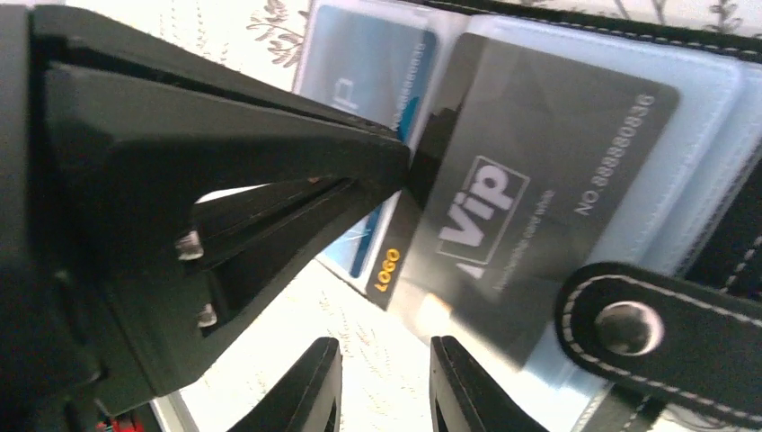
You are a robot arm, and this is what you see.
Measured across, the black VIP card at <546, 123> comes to 5 centimetres.
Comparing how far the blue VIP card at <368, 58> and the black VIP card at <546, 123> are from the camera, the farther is the blue VIP card.
